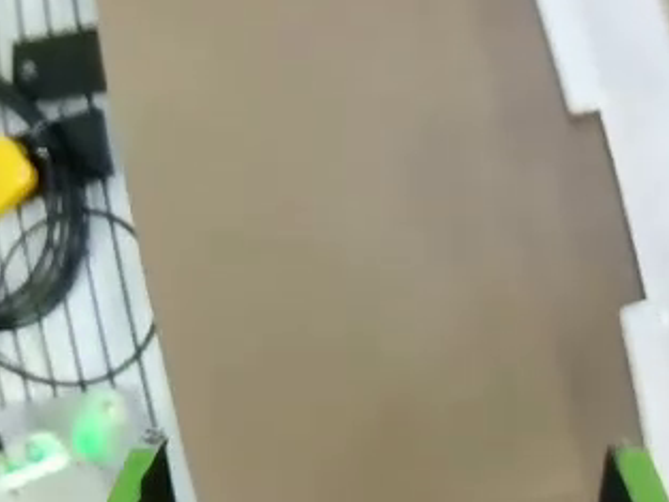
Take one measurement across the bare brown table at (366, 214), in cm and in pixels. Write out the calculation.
True size ≈ 26.9 cm
Edges: (143, 262), (609, 163)
Apparent size = √((609 − 143)² + (262 − 163)²) = 476 px
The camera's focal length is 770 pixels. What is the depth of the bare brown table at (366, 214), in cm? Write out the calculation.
Depth = focal length × true size / apparent size = 770 × 26.9 / 476 = 43.5 cm
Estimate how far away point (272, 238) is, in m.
0.429
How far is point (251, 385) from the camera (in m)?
0.432
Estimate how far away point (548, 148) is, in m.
0.396
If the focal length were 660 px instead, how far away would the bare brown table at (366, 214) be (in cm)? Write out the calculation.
Depth = focal length × true size / apparent size = 660 × 26.9 / 476 = 37.3 cm
